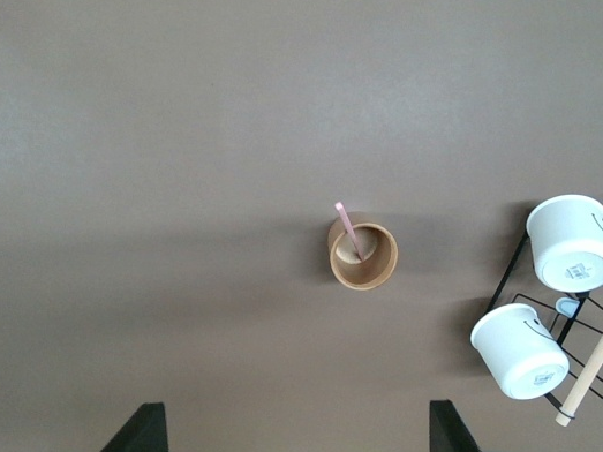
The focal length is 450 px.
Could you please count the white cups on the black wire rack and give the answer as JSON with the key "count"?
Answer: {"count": 2}
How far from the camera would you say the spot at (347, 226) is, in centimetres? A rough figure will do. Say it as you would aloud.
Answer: fifty-six centimetres
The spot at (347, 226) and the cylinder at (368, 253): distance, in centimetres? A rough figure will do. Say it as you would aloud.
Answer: eight centimetres
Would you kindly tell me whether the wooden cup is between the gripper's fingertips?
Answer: No, it isn't.
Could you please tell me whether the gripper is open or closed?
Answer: The gripper is open.
